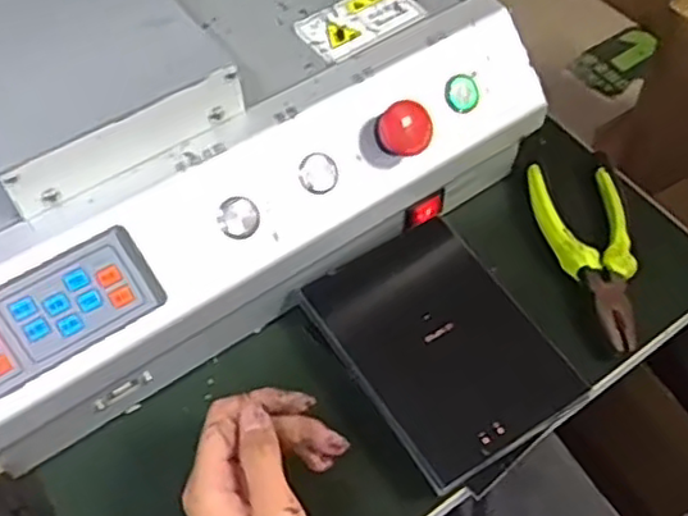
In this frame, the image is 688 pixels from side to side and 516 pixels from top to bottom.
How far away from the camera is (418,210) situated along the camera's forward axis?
0.49 meters

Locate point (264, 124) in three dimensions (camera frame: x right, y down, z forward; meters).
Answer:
(-0.040, -0.067, 0.412)

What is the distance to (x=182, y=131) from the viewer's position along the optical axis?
40.6 cm

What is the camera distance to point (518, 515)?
1.648 ft

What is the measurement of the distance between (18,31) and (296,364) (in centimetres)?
22.3

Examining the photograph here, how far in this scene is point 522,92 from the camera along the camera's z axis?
18.25 inches

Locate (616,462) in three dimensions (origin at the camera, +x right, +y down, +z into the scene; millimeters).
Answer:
(288, 216, 782)

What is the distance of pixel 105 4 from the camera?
0.42m

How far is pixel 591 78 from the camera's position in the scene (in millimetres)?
1723

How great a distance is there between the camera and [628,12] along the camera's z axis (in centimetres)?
174.8

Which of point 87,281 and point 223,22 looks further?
point 223,22

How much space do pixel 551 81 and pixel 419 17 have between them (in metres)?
1.46

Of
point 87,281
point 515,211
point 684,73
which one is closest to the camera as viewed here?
point 87,281

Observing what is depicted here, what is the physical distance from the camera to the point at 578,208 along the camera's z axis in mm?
542

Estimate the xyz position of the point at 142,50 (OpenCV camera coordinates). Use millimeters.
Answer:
(-99, -102, 409)

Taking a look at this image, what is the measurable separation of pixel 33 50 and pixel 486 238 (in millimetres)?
292

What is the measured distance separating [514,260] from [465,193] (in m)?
0.06

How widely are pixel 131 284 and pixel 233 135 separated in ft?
0.30

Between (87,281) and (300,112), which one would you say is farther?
(300,112)

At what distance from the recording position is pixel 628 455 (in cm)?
74.4

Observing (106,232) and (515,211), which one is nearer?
(106,232)

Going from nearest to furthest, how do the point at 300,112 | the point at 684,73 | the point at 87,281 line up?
the point at 87,281, the point at 300,112, the point at 684,73

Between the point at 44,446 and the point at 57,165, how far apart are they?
0.512ft
